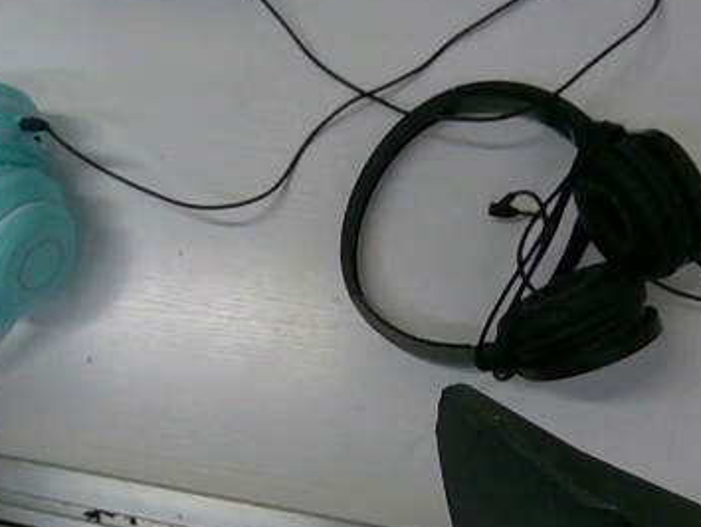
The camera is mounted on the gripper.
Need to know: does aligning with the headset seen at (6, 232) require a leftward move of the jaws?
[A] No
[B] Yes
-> B
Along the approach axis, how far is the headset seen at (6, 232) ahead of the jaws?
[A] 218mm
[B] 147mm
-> A
